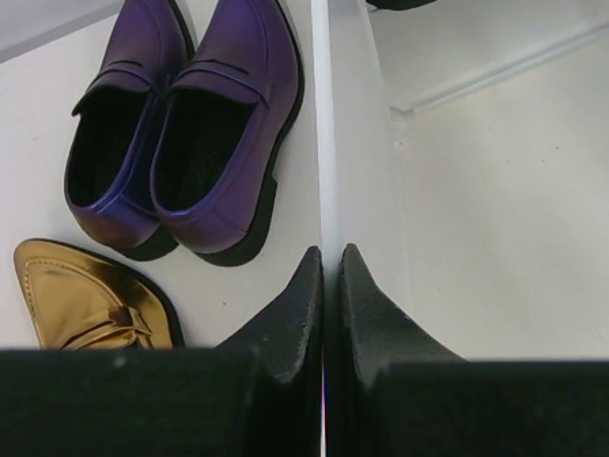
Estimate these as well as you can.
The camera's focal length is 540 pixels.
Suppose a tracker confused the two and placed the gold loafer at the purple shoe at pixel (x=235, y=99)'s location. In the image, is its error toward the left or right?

right

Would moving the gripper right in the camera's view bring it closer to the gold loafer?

no

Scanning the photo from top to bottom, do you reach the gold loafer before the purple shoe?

no

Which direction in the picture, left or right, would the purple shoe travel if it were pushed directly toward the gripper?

right

